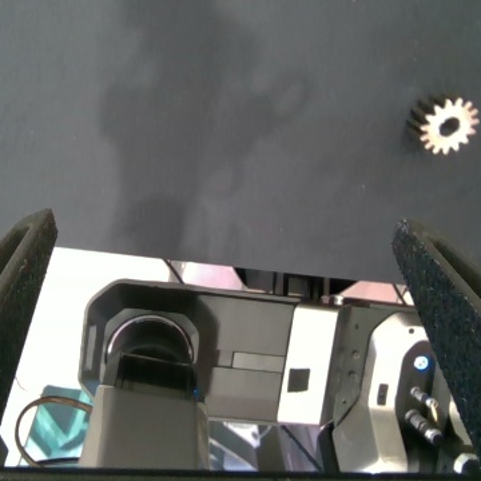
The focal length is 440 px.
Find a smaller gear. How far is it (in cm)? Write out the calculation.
Location: (445, 120)
Endpoints: (428, 100), (464, 143)
Apparent size = √((464 − 428)² + (143 − 100)²) = 56 px
True size ≈ 4.3 cm
Depth = focal length × true size / apparent size = 440 × 4.3 / 56 = 33.8 cm
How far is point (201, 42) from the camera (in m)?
0.31
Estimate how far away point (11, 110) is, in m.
0.34
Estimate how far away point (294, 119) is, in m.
0.34
